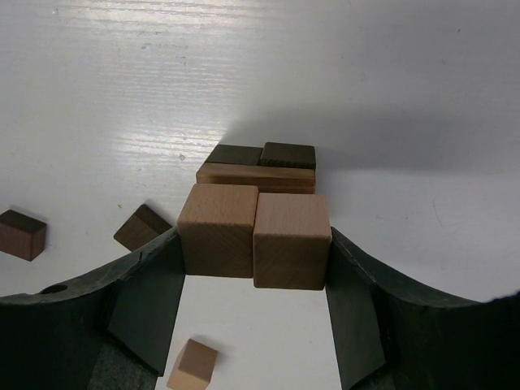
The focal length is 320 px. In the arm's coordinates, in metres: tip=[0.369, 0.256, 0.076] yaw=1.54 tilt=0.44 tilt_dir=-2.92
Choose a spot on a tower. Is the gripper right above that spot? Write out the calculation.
Tower: pixel (257, 166)
Spot straight below the gripper: (255, 232)
Error right in the picture ≈ -0.003 m
Error up in the picture ≈ 0.022 m
Picture right, in the arm's axes = (cos(yaw), sin(yaw)) = (cos(1.54), sin(1.54)) = (0.031, 1.000)
Picture up, in the arm's axes = (-sin(yaw), cos(yaw)) = (-1.000, 0.031)
Move = error right · picture right + error up · picture up = -0.003 · (0.031, 1.000) + 0.022 · (-1.000, 0.031) = (-0.022, -0.002) m
Target = tip + move = (0.369, 0.256) + (-0.022, -0.002) = (0.347, 0.254) m
Distance to move = √((-0.022)² + (-0.002)²) = 0.022 m
Lined up (within 0.02 m)? 0.022 ≥ 0.02, so no
